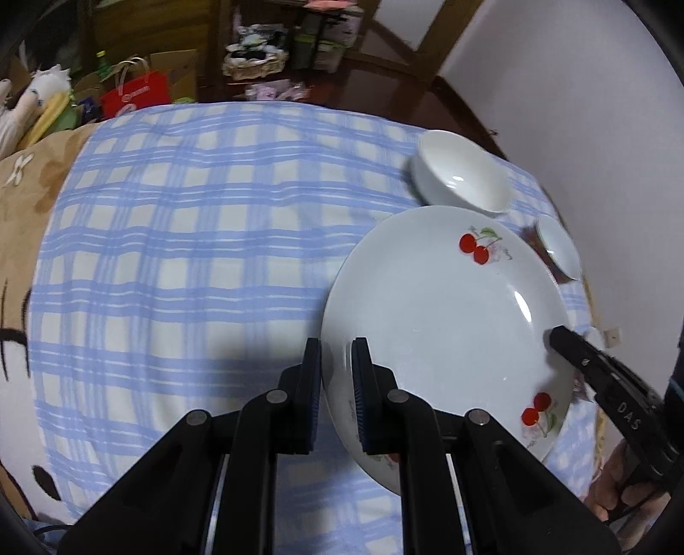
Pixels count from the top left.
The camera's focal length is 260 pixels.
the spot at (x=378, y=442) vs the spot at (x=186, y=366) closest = the spot at (x=378, y=442)
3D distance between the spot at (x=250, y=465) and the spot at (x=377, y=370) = 2.3 inches
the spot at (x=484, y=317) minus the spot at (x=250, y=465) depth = 4.7 inches
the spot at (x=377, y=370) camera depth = 3.7 inches
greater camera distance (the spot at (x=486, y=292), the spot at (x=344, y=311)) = the spot at (x=486, y=292)
